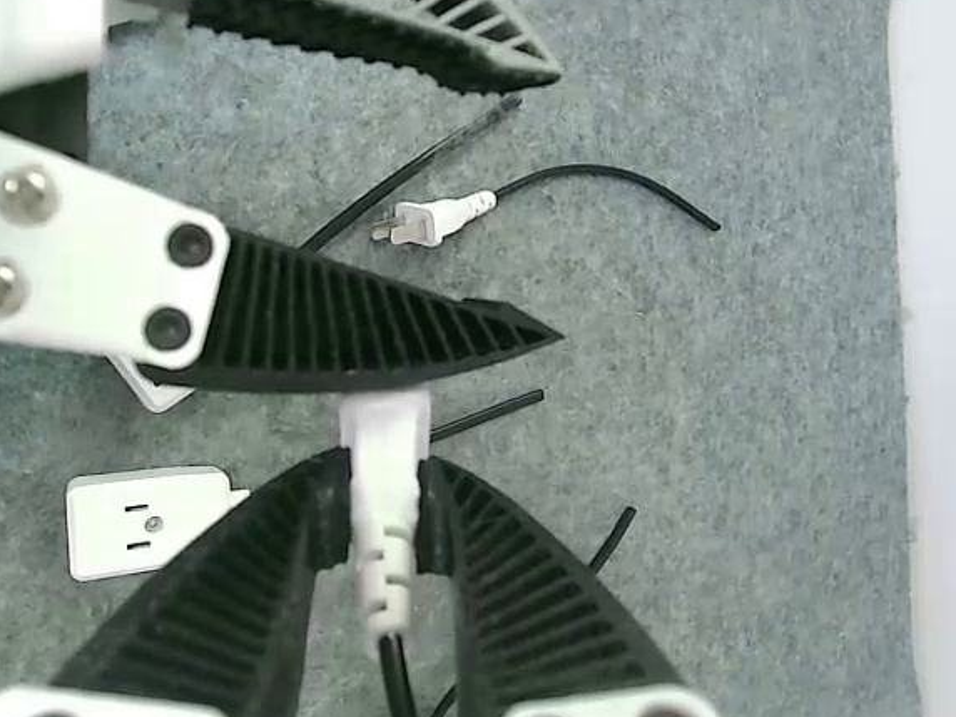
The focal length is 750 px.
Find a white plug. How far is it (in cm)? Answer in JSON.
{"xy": [423, 224], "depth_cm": 27.4}
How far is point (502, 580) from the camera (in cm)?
10.0
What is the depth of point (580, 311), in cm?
31.9
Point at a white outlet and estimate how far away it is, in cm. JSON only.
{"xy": [132, 518], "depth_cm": 23.6}
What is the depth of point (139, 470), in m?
0.25
